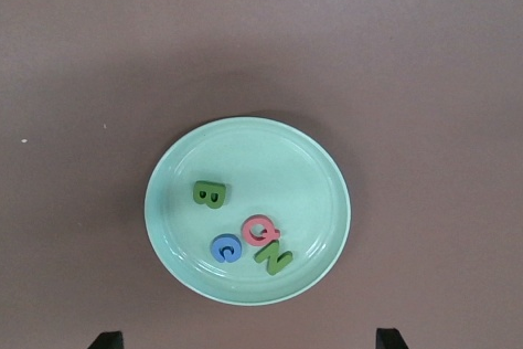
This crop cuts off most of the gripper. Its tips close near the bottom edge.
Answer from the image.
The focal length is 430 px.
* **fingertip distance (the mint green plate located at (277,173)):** 0.27m
